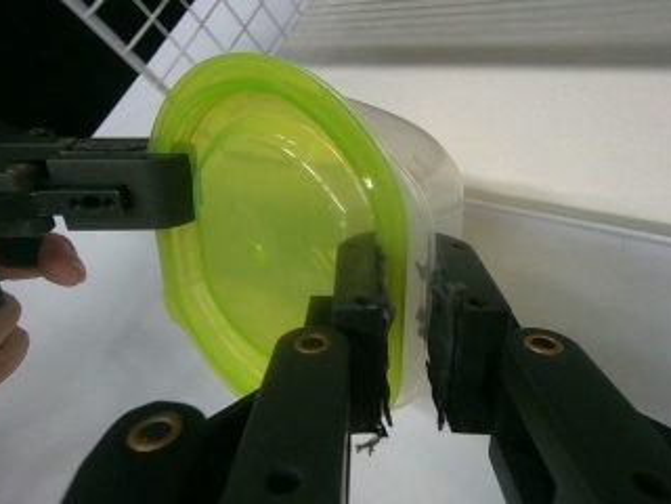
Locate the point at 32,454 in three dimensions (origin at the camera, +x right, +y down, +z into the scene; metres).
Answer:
(-0.191, 0.128, 0.294)

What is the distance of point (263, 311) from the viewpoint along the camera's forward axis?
5.51 inches

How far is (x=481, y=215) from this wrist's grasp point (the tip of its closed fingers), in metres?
0.13

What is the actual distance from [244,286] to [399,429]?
100mm

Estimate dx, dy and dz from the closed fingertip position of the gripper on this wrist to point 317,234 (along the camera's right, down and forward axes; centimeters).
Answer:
(-1.9, -1.1, 1.1)

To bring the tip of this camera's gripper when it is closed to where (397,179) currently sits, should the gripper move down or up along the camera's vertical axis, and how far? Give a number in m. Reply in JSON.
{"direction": "up", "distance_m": 0.022}

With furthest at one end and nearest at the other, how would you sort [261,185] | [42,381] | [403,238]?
[42,381], [261,185], [403,238]

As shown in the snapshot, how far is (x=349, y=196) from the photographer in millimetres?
113

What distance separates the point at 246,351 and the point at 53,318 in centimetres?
27.6

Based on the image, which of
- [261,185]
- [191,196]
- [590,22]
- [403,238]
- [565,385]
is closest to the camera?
[565,385]

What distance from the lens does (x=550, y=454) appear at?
52mm

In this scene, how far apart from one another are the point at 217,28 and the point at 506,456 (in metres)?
0.49

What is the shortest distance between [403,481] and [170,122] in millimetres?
160

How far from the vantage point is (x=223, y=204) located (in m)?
0.15

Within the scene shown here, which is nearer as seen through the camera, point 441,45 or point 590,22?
point 590,22

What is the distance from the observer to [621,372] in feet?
0.54

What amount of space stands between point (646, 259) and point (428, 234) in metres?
0.13

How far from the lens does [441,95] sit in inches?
10.05

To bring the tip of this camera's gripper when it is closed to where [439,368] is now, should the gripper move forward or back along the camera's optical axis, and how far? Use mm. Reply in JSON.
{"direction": "back", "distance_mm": 28}

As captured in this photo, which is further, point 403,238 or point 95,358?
point 95,358

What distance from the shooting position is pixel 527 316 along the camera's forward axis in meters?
0.19

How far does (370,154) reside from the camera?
10.0cm

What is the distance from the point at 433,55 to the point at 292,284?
20.5 centimetres

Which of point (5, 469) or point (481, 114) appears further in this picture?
point (5, 469)

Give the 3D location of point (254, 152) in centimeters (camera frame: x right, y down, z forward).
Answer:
(-2.2, -2.8, 12.9)

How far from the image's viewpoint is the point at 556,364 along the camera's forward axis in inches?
2.56

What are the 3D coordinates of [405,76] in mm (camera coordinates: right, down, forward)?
(43, -107, 276)
